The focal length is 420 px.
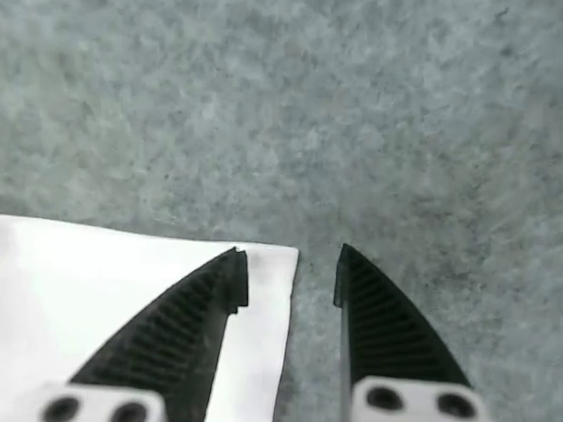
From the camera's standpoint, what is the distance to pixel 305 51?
0.352 ft

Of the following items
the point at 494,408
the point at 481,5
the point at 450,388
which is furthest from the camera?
the point at 494,408

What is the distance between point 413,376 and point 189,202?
0.075 meters

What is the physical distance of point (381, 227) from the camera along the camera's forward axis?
12.7 centimetres

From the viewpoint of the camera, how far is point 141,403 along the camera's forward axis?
0.237 ft

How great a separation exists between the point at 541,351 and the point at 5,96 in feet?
0.609

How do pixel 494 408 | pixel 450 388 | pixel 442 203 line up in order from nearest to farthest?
pixel 450 388
pixel 442 203
pixel 494 408

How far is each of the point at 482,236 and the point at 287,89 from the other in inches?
2.90

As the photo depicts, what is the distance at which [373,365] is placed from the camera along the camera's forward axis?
0.280ft

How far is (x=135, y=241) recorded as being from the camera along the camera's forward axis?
12.9 centimetres

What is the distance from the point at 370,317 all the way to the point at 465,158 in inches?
2.13

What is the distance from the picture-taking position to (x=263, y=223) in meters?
0.127

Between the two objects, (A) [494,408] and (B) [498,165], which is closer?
(B) [498,165]

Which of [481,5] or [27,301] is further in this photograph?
[27,301]

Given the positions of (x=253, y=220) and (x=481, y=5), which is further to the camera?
(x=253, y=220)

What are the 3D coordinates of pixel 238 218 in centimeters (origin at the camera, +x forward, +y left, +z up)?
(12.6, 1.3, -0.2)

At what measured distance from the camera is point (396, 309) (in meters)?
0.103

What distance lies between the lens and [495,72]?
11.0 centimetres

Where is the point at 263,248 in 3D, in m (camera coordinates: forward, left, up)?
(0.130, 0.006, -0.012)

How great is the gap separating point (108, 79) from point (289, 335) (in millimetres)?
97

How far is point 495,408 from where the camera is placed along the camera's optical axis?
0.513ft

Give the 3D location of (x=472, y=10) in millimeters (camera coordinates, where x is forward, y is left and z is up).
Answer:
(105, -47, 50)

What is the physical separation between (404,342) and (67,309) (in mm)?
110
